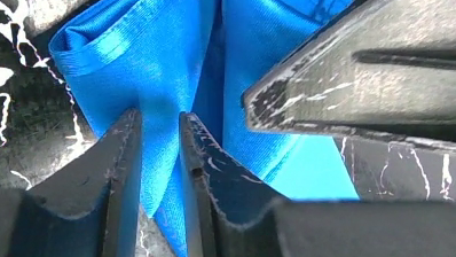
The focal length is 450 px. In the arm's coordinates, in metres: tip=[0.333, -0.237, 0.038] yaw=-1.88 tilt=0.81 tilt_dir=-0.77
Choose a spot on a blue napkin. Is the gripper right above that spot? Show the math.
Blue napkin: pixel (179, 43)
Where the gripper would land: (148, 113)
Gap right in the image: about 0.012 m
Gap up in the image: about 0.025 m
Image right, in the arm's axes = (cos(yaw), sin(yaw)) = (cos(-1.88), sin(-1.88)) = (-0.304, -0.953)
Image up, in the arm's axes = (-sin(yaw), cos(yaw)) = (0.953, -0.304)
Move = gap right * image right + gap up * image up = 0.012 * (-0.304, -0.953) + 0.025 * (0.953, -0.304) = (0.020, -0.019) m
New position = tip + move = (0.333, -0.237) + (0.020, -0.019) = (0.353, -0.256) m
Length of the move = sqrt(0.020^2 + (-0.019)^2) = 0.028 m
Lined up (within 0.02 m)? 0.028 >= 0.02, so no
